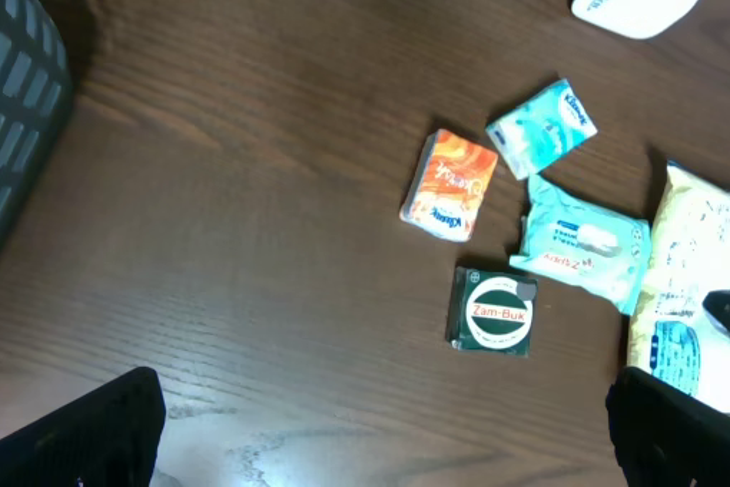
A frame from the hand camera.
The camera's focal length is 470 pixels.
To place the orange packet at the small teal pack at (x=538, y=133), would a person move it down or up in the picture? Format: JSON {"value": "up"}
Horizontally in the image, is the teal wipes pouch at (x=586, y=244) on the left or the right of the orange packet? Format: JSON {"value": "right"}
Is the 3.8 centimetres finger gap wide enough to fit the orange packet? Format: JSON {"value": false}
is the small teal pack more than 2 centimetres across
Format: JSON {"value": true}
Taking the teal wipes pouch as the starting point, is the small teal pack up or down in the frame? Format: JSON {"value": "up"}
